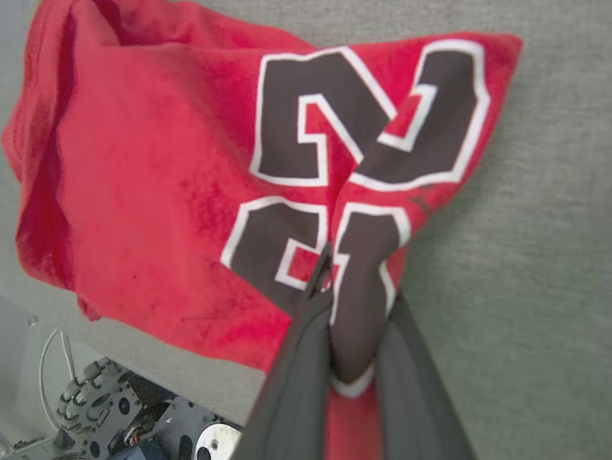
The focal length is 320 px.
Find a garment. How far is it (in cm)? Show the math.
Location: (147, 195)
Endpoints: (233, 361), (268, 26)
Size in pixels = √((268 - 233)² + (361 - 26)²) = 337 px
Real size ≈ 14.3 cm
Depth = focal length · real size / size in pixels = 320 · 14.3 / 337 = 13.6 cm
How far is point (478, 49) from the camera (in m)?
0.087
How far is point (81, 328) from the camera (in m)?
0.211
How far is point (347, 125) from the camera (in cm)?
10.4
